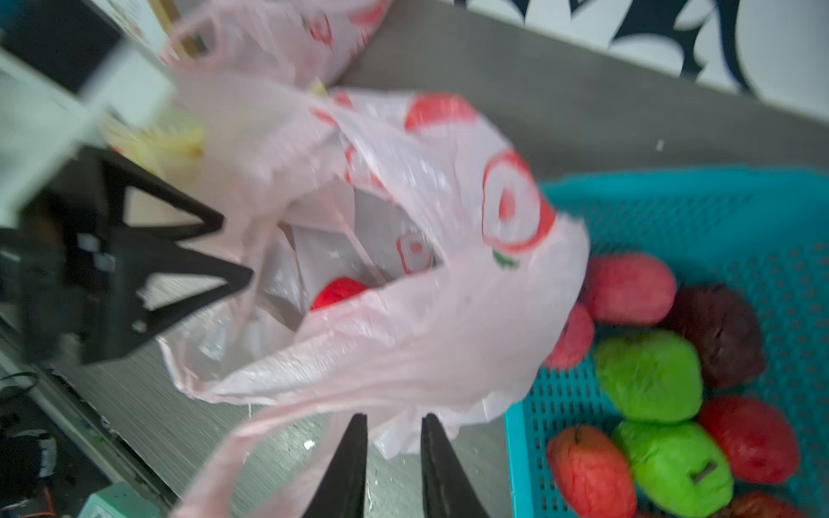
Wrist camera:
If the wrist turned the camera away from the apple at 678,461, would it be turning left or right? left
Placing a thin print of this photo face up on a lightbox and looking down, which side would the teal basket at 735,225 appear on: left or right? right
